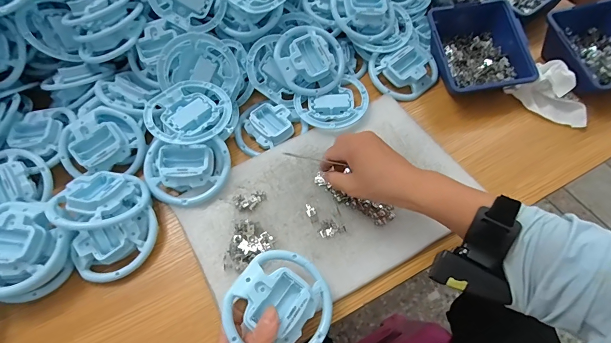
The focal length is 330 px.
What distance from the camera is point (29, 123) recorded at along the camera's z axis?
0.448 meters

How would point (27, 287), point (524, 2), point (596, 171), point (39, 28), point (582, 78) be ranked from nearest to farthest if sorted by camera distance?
point (27, 287)
point (582, 78)
point (39, 28)
point (524, 2)
point (596, 171)

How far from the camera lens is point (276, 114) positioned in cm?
47.1

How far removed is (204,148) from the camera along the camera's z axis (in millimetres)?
413

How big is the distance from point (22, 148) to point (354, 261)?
44.7cm

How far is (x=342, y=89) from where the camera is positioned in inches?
19.30

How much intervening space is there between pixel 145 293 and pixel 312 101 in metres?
0.323

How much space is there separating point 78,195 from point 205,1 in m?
0.312

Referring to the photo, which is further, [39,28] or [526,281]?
[39,28]

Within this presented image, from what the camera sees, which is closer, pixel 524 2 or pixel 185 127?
pixel 185 127

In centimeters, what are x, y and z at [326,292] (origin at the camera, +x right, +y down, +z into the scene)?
(2.1, 12.2, 33.3)

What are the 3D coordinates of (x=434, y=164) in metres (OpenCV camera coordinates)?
(0.165, -0.009, 0.422)

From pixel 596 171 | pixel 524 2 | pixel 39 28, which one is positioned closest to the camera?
pixel 39 28

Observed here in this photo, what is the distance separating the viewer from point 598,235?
10.17 inches

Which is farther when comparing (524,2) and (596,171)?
(596,171)

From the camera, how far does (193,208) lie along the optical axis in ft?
1.359

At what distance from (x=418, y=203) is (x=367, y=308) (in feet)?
2.617

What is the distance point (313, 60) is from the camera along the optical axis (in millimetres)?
475

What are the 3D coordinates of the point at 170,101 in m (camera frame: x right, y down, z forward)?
(-0.177, -0.092, 0.437)

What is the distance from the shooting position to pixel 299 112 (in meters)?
0.468

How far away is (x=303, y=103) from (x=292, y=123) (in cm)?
3.3

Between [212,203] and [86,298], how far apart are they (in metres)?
0.169

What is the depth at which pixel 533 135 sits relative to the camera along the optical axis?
1.465 ft
